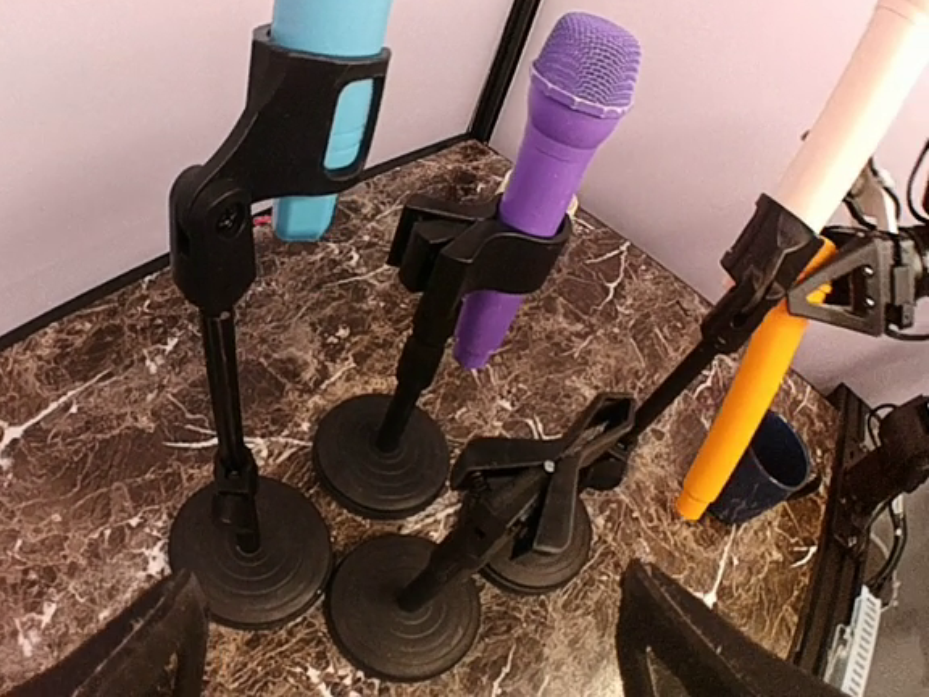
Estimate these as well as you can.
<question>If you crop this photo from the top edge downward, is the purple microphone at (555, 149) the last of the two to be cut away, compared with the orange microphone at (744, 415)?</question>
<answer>No.</answer>
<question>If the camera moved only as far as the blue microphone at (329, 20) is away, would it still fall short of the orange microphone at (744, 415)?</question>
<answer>Yes.</answer>
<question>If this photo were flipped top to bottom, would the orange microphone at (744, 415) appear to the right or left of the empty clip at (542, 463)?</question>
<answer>Right.</answer>
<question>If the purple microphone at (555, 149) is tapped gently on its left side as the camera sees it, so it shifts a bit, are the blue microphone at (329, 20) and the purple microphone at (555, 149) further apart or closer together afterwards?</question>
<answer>Further apart.</answer>
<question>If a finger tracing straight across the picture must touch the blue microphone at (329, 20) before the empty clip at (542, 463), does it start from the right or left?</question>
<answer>Left.</answer>
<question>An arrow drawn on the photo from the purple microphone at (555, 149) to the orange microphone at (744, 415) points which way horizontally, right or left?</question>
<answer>Right.</answer>
